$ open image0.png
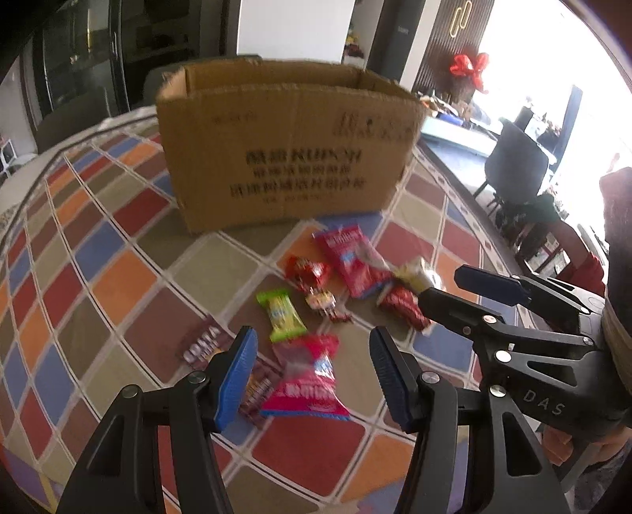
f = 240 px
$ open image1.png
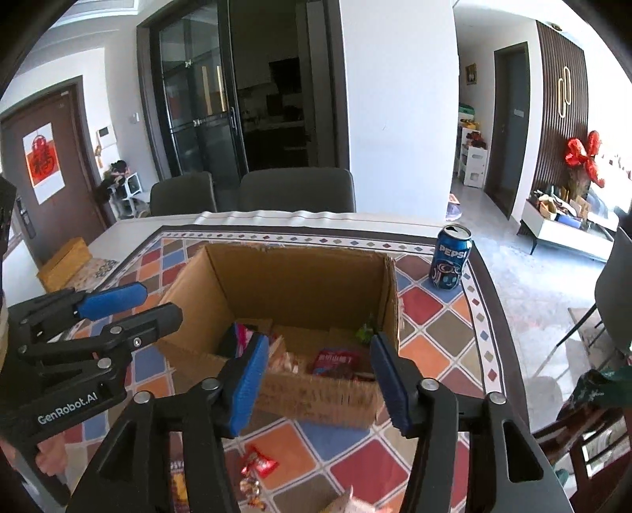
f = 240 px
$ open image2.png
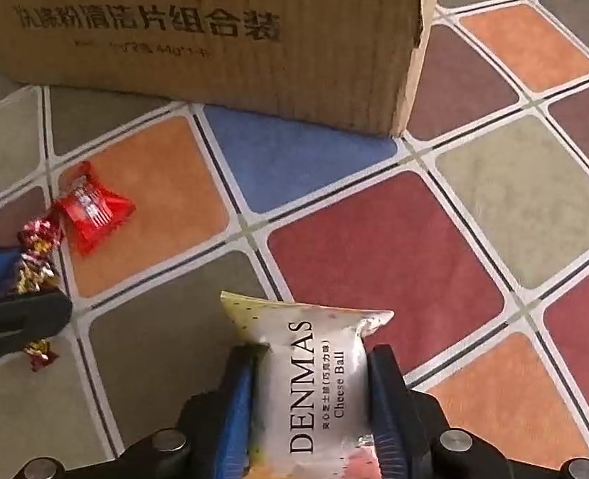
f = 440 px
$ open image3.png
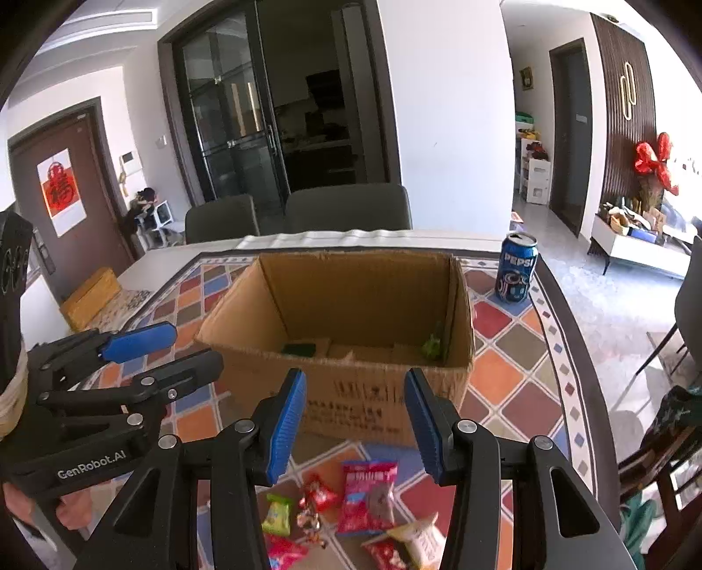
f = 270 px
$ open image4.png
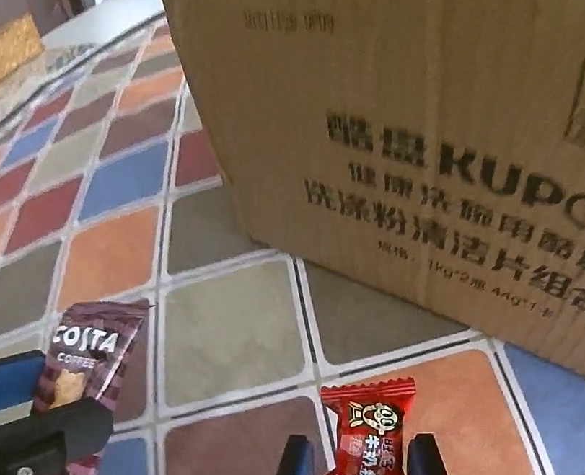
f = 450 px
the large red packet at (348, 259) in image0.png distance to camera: 9 in.
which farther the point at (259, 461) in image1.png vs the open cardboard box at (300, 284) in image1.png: The open cardboard box at (300, 284) in image1.png.
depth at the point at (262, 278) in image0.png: 9 in.
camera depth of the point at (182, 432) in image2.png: 3 in.
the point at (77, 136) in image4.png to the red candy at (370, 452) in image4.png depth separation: 11 in.
